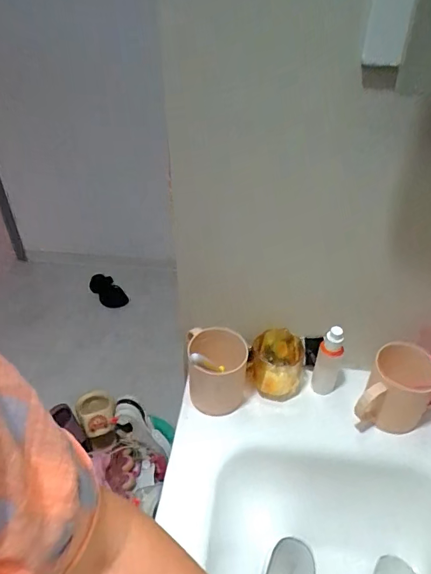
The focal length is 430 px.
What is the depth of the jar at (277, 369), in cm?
67.8
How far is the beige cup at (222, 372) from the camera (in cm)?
63.1
